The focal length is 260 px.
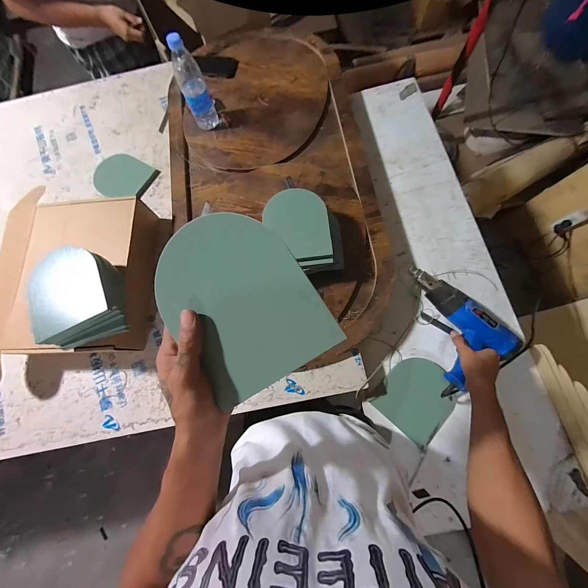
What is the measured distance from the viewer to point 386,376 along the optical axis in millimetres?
650

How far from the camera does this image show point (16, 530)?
51.84 inches

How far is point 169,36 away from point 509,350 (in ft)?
3.361

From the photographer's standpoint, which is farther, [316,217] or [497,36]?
[497,36]

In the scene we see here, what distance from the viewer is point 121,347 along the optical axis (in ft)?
1.942

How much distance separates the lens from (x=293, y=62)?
0.820 meters

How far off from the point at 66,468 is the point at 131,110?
168.3 centimetres

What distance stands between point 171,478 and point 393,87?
1.125 meters

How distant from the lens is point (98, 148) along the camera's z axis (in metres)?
0.848

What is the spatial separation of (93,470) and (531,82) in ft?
10.057

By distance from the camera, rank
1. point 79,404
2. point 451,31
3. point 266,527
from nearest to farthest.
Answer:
point 266,527 → point 79,404 → point 451,31

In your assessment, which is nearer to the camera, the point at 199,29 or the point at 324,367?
the point at 324,367

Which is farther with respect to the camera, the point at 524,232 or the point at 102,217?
the point at 524,232

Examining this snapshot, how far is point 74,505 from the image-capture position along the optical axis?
4.270 ft

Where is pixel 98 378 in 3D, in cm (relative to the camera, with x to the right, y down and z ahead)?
(-49.2, 21.4, 66.0)

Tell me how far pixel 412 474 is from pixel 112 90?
1.447 m

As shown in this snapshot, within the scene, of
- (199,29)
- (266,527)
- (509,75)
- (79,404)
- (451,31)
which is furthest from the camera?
(451,31)

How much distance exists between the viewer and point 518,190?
4.522 feet

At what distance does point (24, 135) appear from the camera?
2.901ft

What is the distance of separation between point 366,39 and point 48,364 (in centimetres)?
227.0

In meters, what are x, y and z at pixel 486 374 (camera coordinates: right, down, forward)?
(0.365, 0.152, 0.495)

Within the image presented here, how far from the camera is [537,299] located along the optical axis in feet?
4.706

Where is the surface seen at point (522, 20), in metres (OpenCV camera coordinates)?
(1.306, -1.558, 1.492)
